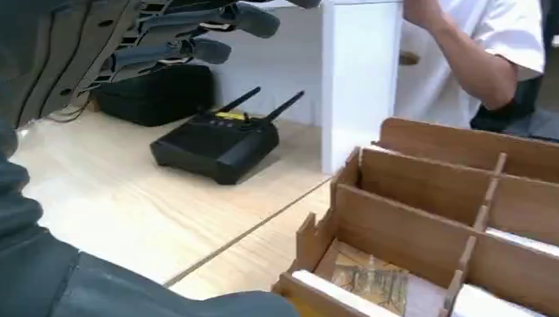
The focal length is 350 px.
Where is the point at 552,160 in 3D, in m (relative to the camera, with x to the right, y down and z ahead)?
(0.185, 0.002, 0.242)

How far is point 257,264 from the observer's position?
0.336m

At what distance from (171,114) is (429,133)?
602 millimetres

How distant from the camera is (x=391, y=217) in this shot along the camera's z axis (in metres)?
0.249

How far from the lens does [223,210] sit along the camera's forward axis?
0.428 m

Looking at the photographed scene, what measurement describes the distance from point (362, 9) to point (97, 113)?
702 millimetres

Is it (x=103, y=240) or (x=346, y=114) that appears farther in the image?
(x=346, y=114)

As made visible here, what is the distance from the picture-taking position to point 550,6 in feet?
3.105

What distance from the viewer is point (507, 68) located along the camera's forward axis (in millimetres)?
665

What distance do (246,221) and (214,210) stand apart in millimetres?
49

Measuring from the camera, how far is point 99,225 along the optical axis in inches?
16.13

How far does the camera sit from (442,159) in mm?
285

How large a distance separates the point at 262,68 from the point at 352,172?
49.3cm

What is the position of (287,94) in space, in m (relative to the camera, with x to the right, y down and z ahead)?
(0.015, -0.130, 0.717)

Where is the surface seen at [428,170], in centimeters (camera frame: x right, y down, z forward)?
(11.1, 0.9, 26.5)

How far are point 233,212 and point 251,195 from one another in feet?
0.137

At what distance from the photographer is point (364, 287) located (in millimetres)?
255

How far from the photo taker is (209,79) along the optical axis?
2.704 ft

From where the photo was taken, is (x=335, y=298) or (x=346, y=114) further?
(x=346, y=114)

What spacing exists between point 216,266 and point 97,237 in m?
0.155

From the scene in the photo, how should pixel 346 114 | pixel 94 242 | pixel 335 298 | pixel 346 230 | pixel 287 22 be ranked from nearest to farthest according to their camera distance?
pixel 335 298 → pixel 346 230 → pixel 94 242 → pixel 346 114 → pixel 287 22

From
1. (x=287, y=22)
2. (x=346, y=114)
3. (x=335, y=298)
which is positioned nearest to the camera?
(x=335, y=298)
